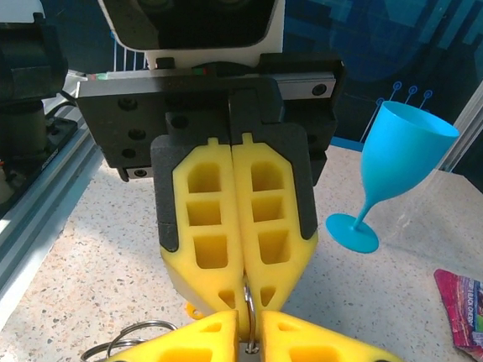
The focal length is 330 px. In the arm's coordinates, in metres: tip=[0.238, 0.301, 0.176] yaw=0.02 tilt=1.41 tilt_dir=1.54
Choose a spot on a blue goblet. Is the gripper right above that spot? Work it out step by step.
Blue goblet: pixel (408, 140)
Where the gripper would land: (244, 338)
Offset right in the picture: about 0.168 m
Offset up in the picture: about 0.241 m
Picture right, in the arm's axes = (cos(yaw), sin(yaw)) = (cos(0.02), sin(0.02)) = (1.000, 0.020)
Picture up, in the arm's axes = (-sin(yaw), cos(yaw)) = (-0.020, 1.000)
Move = offset right * picture right + offset up * picture up = 0.168 * (1.000, 0.020) + 0.241 * (-0.020, 1.000) = (0.163, 0.244) m
Goal = tip + move = (0.238, 0.301) + (0.163, 0.244) = (0.401, 0.545) m
Length of the move = sqrt(0.163^2 + 0.244^2) = 0.293 m
Lined up (within 0.02 m)? 0.293 >= 0.02, so no
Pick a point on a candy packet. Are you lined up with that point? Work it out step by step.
Candy packet: pixel (480, 306)
Where the gripper would land: (244, 338)
Offset right in the picture: about 0.292 m
Offset up in the picture: about 0.159 m
Picture right, in the arm's axes = (cos(yaw), sin(yaw)) = (cos(0.02), sin(0.02)) = (1.000, 0.020)
Picture up, in the arm's axes = (-sin(yaw), cos(yaw)) = (-0.020, 1.000)
Move = offset right * picture right + offset up * picture up = 0.292 * (1.000, 0.020) + 0.159 * (-0.020, 1.000) = (0.289, 0.165) m
Goal = tip + move = (0.238, 0.301) + (0.289, 0.165) = (0.527, 0.466) m
Length of the move = sqrt(0.289^2 + 0.165^2) = 0.333 m
Lined up (within 0.02 m)? 0.333 >= 0.02, so no
